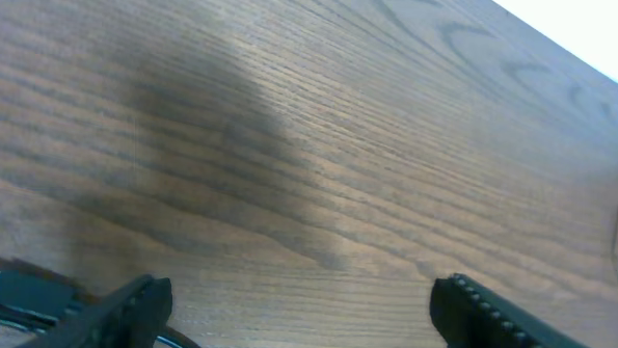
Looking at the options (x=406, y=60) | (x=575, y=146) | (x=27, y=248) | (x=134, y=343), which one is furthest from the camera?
(x=575, y=146)

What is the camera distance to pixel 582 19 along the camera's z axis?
1.503 feet

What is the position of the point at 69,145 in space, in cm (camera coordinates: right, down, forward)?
(-11.5, -1.3, 15.8)

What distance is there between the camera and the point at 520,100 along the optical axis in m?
0.389

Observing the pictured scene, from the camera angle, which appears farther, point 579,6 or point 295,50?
point 579,6

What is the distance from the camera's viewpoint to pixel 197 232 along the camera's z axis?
0.175 meters

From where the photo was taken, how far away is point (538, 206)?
34.2 centimetres

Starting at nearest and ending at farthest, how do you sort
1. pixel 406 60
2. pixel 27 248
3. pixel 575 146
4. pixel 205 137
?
1. pixel 27 248
2. pixel 205 137
3. pixel 406 60
4. pixel 575 146

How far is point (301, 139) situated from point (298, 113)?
19 millimetres

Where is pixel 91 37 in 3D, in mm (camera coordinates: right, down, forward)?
(-117, -73, 178)

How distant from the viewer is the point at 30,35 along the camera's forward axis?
164 mm

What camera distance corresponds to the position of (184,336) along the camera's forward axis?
6.24 inches

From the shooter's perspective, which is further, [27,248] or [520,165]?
[520,165]

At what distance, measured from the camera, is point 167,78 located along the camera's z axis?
19.2 centimetres

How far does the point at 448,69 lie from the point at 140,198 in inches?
11.88

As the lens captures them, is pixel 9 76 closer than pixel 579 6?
Yes

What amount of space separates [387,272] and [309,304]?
0.207ft

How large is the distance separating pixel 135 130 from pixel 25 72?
0.180ft

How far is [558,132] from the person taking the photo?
1.351 ft

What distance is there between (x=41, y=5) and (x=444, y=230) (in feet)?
0.961

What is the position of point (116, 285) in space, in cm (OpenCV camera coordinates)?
(-8.8, 5.1, 15.1)

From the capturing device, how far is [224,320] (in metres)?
0.169

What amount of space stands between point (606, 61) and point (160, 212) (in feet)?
2.209
